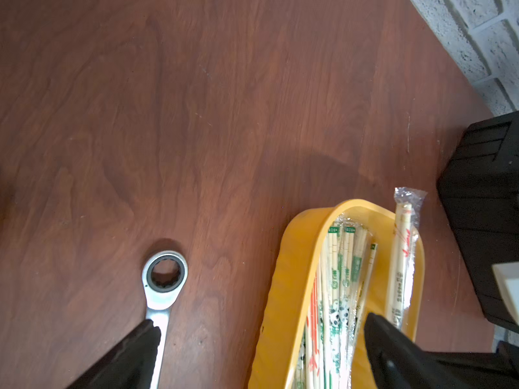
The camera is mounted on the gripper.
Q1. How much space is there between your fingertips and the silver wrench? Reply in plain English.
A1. The silver wrench is 9.9 cm away.

